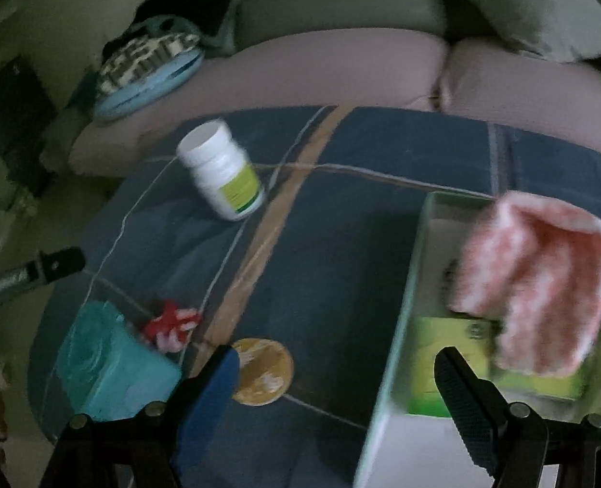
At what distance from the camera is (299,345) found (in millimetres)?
204

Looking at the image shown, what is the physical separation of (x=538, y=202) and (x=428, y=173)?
0.138 m

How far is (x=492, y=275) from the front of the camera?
14.9 cm

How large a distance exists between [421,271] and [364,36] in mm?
716

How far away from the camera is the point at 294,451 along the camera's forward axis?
0.159 m

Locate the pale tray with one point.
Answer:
(392, 381)

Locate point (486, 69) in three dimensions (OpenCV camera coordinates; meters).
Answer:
(0.328, -0.337, 0.398)

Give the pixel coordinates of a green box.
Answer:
[427, 375]

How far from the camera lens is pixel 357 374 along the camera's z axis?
0.180m

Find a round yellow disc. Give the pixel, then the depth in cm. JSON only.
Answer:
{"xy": [262, 372], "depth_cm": 18.5}

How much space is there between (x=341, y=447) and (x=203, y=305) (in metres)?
0.167

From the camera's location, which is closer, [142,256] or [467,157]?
[467,157]

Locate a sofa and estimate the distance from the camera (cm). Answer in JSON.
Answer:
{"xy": [329, 64], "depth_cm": 53.5}

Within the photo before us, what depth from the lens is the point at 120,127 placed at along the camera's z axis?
0.799m

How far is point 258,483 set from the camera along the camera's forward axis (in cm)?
15.0

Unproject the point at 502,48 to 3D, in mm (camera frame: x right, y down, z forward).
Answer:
(433, -463, 445)

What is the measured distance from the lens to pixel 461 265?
0.524 ft

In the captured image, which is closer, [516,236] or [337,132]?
[516,236]

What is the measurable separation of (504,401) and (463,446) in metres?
0.111

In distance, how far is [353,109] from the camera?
0.377 m

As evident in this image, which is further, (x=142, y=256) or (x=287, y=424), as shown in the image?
(x=142, y=256)
